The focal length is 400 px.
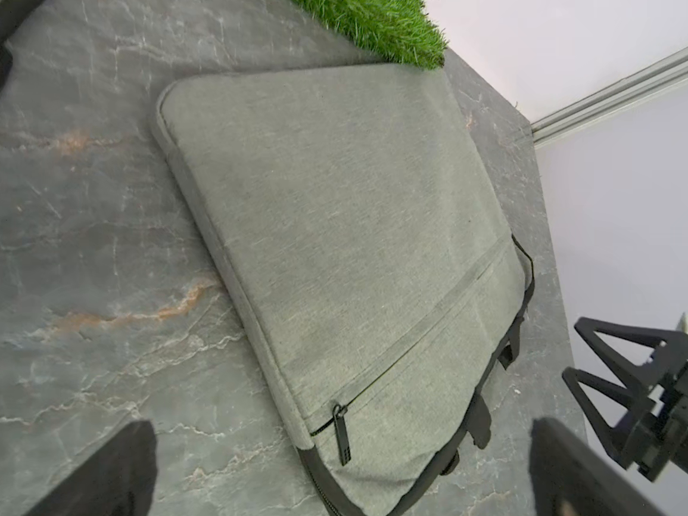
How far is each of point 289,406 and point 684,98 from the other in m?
0.78

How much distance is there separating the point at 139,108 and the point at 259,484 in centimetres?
24.7

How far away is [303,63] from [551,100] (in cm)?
57.9

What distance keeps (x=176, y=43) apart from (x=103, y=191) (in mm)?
129

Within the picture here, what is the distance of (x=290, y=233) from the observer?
0.910ft

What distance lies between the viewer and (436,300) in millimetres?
373

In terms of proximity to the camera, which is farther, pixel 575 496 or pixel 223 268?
pixel 223 268

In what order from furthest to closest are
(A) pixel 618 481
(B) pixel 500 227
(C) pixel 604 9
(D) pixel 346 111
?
(C) pixel 604 9
(B) pixel 500 227
(D) pixel 346 111
(A) pixel 618 481

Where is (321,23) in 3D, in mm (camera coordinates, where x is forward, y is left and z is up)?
(410, 25, 237)

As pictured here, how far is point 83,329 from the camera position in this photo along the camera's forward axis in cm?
21.8

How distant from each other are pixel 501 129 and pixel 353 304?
52.8 centimetres

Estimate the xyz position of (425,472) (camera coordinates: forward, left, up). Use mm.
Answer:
(300, -57, -140)

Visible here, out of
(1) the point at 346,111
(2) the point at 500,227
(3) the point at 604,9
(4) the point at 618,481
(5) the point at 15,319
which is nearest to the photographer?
(4) the point at 618,481

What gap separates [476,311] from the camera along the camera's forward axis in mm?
405

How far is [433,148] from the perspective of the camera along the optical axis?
0.43 metres

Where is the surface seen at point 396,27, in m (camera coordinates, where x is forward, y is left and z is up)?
(0.414, -0.056, 0.234)

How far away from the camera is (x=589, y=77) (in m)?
0.70

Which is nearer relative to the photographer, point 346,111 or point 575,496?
point 575,496

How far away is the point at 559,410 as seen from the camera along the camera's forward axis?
0.58 metres

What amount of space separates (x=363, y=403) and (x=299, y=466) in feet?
0.21

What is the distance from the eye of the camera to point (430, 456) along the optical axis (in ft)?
1.01

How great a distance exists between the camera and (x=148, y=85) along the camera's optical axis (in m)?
0.27
